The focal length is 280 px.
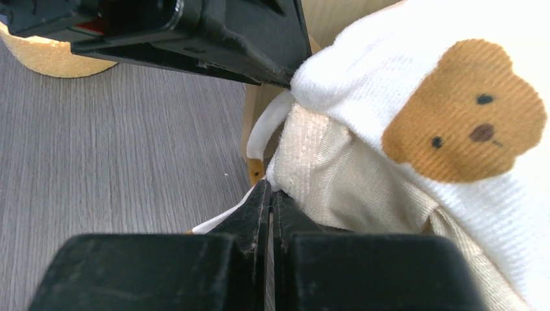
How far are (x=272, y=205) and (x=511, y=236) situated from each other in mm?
73

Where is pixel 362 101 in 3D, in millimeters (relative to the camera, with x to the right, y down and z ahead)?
(29, -18, 93)

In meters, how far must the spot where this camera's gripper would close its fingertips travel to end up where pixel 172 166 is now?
0.11

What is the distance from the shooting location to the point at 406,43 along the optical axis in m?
0.08

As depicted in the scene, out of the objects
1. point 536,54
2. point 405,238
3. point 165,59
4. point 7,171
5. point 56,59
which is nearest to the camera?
point 405,238

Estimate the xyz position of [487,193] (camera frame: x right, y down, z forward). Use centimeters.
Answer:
(5.3, 0.9, 7.0)

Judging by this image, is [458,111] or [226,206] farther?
[226,206]

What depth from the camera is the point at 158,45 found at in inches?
2.58

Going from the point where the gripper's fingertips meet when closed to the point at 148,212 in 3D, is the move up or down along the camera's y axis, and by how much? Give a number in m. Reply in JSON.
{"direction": "down", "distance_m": 0.024}

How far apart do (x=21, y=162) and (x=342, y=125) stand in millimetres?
241

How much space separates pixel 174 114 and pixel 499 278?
9.75 inches

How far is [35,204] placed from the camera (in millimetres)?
194

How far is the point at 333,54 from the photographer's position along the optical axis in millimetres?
99

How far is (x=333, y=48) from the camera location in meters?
0.10

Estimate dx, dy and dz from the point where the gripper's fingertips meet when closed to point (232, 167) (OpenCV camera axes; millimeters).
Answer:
(-34, -8, 86)

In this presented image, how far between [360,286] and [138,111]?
262 millimetres

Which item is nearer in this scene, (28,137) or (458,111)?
(458,111)

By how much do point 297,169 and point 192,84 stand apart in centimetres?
20.2

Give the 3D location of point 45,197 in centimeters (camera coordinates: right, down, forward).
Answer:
(-16.4, 3.0, 19.7)

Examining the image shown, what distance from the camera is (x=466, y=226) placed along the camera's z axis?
72 millimetres

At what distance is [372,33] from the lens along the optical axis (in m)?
0.10

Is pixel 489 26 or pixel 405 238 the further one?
pixel 489 26

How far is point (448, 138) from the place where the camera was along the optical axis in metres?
0.07

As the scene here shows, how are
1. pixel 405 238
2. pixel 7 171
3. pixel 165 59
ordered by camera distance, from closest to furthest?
pixel 405 238
pixel 165 59
pixel 7 171

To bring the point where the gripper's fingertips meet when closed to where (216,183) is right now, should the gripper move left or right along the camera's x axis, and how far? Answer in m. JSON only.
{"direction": "left", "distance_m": 0.045}

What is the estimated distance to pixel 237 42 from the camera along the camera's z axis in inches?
2.67

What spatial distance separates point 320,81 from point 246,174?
0.15 m
